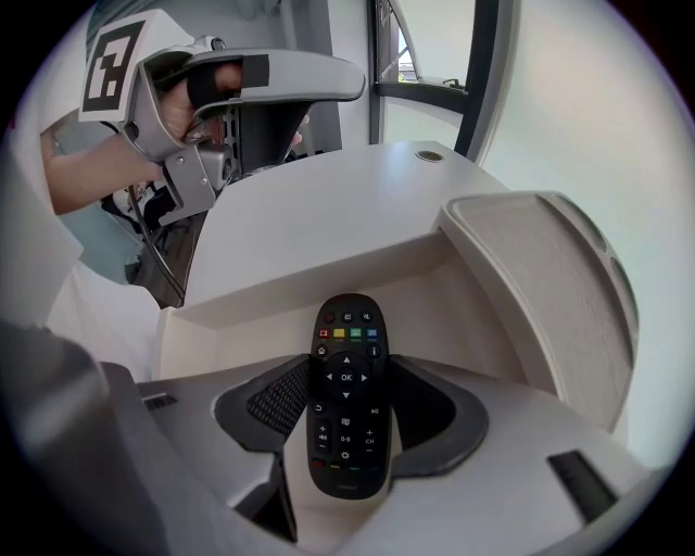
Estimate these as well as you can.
[INFO] the spot at pixel column 492, row 191 camera distance: 23 centimetres.
[INFO] the spot at pixel column 353, row 329 compared to the spot at pixel column 474, row 144, nearer: The spot at pixel column 353, row 329.
[INFO] the spot at pixel column 288, row 406 z distance from camera: 7 centimetres.
[INFO] farther object (the spot at pixel column 220, row 320 | the spot at pixel column 331, row 137): The spot at pixel column 331, row 137.
